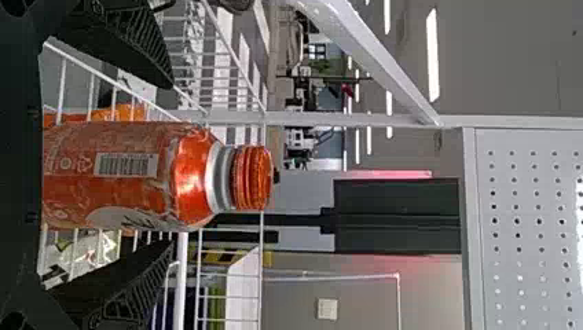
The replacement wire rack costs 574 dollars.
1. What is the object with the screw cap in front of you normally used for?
It is normally used to hold a drink.
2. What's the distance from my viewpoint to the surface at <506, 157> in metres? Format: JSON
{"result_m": 0.35}
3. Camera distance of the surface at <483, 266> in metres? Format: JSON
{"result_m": 0.34}
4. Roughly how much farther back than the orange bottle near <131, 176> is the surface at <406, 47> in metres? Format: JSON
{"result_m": 4.85}
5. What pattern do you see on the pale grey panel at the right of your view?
It is covered with rows of small round holes.
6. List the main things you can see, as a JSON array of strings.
["orange bottle", "black gripper fingers", "white wire rack", "perforated grey panel", "ceiling lights"]
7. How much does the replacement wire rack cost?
The replacement wire rack costs 574 dollars.
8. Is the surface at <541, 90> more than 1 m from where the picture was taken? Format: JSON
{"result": true}
